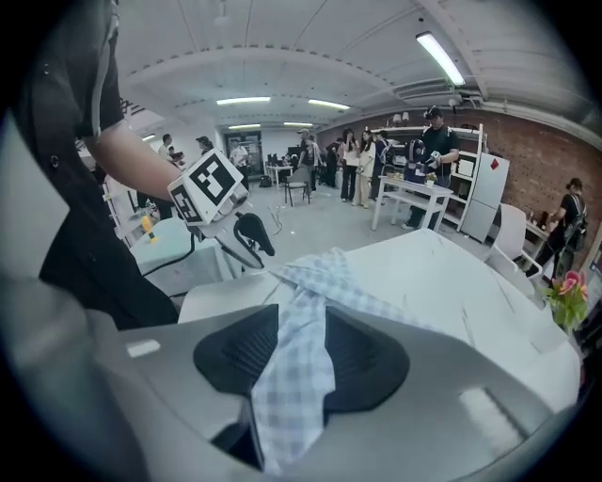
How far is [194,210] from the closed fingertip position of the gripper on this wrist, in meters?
0.161

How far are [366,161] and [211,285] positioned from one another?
309.9cm

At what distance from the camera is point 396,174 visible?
1576mm

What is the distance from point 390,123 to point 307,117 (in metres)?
3.581

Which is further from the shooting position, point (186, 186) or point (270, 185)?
point (270, 185)

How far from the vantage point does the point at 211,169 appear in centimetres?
14.9

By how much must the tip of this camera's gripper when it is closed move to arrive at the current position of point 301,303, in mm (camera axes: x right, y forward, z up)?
(2, 102, -51)

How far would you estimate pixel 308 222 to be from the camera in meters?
2.310

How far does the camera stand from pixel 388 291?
21.6 cm

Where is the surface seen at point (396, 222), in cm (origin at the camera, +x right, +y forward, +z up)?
(161.6, 224.0, 25.5)

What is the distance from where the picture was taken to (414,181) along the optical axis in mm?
1315

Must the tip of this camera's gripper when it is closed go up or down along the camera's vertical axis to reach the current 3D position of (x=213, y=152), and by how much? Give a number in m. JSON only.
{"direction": "up", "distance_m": 0.161}

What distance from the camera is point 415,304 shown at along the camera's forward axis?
0.186m

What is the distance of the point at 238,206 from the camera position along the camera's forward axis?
0.705 ft

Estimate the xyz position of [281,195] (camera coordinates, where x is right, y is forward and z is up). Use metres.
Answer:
(-0.655, 3.870, 1.179)

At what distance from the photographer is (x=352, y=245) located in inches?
67.98

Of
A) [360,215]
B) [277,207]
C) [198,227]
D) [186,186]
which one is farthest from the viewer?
[277,207]

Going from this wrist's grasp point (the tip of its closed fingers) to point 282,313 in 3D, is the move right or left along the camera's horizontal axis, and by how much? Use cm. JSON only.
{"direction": "left", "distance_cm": 2.6}

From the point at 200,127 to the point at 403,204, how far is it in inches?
261.45

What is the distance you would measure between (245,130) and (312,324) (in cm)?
704.1

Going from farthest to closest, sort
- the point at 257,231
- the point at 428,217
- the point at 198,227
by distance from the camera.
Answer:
the point at 428,217 > the point at 257,231 > the point at 198,227

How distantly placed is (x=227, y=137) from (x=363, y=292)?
23.478 ft

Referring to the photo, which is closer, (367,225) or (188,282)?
(188,282)

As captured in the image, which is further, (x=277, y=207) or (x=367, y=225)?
(x=277, y=207)

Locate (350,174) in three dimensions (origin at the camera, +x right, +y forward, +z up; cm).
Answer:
(105.2, 304.0, 144.8)

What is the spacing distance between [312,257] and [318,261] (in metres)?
0.016

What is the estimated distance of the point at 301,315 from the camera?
190mm
